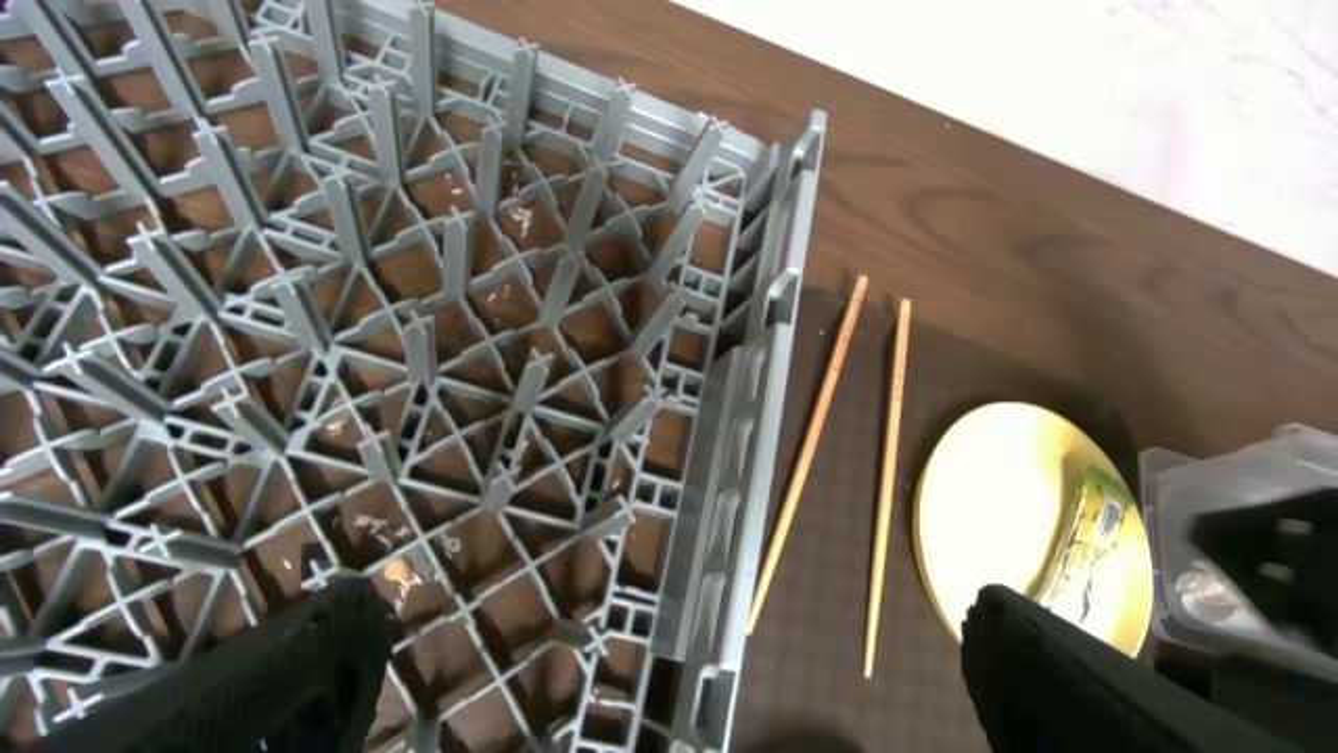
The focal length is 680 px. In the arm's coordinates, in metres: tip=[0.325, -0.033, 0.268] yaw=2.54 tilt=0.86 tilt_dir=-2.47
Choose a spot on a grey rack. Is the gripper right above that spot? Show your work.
Grey rack: at (402, 268)
Going straight down, the gripper lands at: (492, 624)
Offset right in the image ~ -0.068 m
Offset up in the image ~ 0.184 m
Image right, in the arm's axes = (cos(yaw), sin(yaw)) = (cos(2.54), sin(2.54)) = (-0.824, 0.566)
Image up, in the arm's axes = (-sin(yaw), cos(yaw)) = (-0.566, -0.824)
Move = offset right * image right + offset up * image up = -0.068 * (-0.824, 0.566) + 0.184 * (-0.566, -0.824) = (-0.048, -0.190) m
New position = tip + move = (0.325, -0.033) + (-0.048, -0.190) = (0.277, -0.223) m
Length of the move = sqrt((-0.048)**2 + (-0.190)**2) = 0.196 m
Lined up (within 0.02 m)? 0.196 >= 0.02, so no
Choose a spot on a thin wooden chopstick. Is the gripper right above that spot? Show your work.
Thin wooden chopstick: at (862, 283)
Going straight down, the gripper lands at: (492, 624)
Offset right in the image ~ 0.220 m
Offset up in the image ~ 0.220 m
Image right, in the arm's axes = (cos(yaw), sin(yaw)) = (cos(2.54), sin(2.54)) = (-0.824, 0.566)
Image up, in the arm's axes = (-sin(yaw), cos(yaw)) = (-0.566, -0.824)
Move = offset right * image right + offset up * image up = 0.220 * (-0.824, 0.566) + 0.220 * (-0.566, -0.824) = (-0.306, -0.057) m
New position = tip + move = (0.325, -0.033) + (-0.306, -0.057) = (0.019, -0.090) m
Length of the move = sqrt((-0.306)**2 + (-0.057)**2) = 0.311 m
Lined up (within 0.02 m)? 0.311 >= 0.02, so no
